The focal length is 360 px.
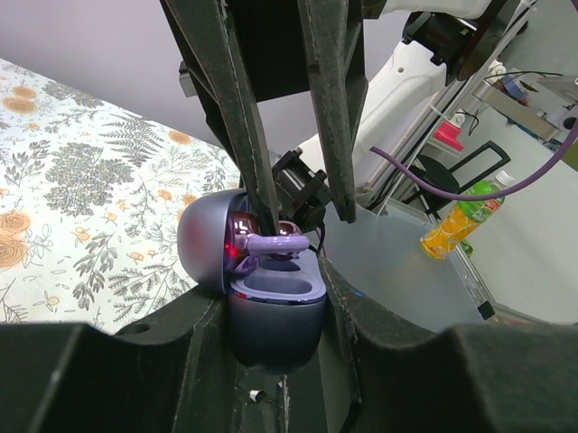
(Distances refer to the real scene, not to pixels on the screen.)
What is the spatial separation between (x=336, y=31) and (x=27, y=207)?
1.393ft

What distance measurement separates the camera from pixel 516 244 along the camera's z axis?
2.195m

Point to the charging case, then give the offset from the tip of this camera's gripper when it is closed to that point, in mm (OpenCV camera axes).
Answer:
(271,311), offset (-1, 5, -62)

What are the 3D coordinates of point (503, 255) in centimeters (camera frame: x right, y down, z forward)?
(142.2, 23.1, 225.1)

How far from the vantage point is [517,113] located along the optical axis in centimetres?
64.9

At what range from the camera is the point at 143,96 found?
0.665m

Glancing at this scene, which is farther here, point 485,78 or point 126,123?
point 485,78

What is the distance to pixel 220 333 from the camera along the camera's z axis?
0.301 ft

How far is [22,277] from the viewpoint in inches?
13.20

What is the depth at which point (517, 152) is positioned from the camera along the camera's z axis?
2.389m

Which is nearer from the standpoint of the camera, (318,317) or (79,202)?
(318,317)

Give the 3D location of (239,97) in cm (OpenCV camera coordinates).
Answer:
(-1.2, -3.5, 10.1)

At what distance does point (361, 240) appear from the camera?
683mm

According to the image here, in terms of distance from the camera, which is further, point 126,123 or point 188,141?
point 188,141

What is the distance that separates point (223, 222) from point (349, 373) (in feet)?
0.149

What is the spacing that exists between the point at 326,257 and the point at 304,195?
18.9 cm

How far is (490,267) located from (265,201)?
8.593 feet

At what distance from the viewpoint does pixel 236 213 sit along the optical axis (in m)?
0.101
